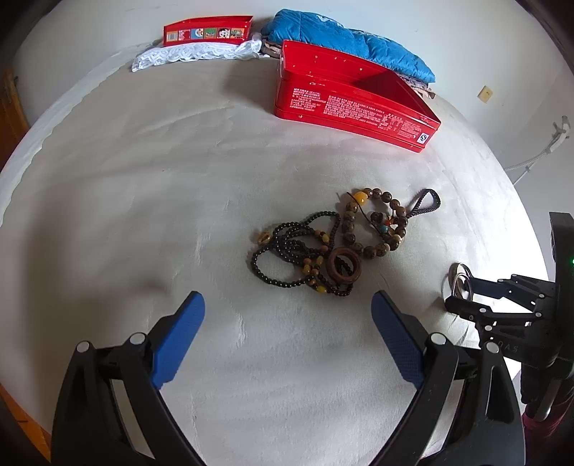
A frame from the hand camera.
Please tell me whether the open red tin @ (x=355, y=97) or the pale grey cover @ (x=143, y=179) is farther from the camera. The open red tin.
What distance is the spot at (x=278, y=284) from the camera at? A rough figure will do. Approximately 15 cm.
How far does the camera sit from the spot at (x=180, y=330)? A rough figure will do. Approximately 8 cm.
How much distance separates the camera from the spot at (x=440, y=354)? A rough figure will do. Approximately 6 cm.
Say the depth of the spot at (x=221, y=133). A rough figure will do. Approximately 22 cm.
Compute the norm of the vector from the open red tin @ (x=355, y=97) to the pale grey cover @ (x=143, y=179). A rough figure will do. Approximately 26 cm.
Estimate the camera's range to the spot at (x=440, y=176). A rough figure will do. Approximately 28 cm.
